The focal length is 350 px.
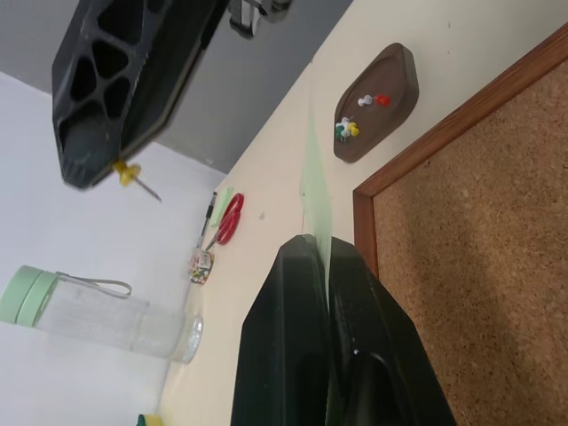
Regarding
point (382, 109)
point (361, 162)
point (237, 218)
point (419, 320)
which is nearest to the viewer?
point (419, 320)

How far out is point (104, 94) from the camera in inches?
3.20

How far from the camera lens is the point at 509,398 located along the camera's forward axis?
121 millimetres

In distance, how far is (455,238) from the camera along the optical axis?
16.8 centimetres

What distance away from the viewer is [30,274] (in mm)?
519

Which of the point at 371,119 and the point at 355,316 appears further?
the point at 371,119

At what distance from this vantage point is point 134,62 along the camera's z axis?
3.15 inches

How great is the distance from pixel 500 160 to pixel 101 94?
0.17 meters

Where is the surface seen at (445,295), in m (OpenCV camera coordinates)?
(0.074, 0.037, 0.161)

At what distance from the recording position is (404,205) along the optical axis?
21.1cm

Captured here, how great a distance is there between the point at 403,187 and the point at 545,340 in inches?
4.61

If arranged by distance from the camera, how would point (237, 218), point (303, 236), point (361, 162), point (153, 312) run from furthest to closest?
point (237, 218) → point (153, 312) → point (361, 162) → point (303, 236)

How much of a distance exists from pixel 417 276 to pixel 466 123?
0.285 feet

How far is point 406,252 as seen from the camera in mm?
194

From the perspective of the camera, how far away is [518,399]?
0.389 feet

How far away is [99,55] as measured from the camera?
0.08 metres

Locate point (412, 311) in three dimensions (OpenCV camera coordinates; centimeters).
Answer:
(6.4, 4.8, 17.5)

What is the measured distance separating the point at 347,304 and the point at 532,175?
12.9 centimetres

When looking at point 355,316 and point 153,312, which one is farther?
point 153,312

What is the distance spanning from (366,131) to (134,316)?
1.606 ft

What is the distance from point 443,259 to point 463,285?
0.72 inches

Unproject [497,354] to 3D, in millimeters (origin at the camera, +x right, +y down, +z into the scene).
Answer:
(80, 52, 130)

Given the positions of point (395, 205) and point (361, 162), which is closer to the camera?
point (395, 205)
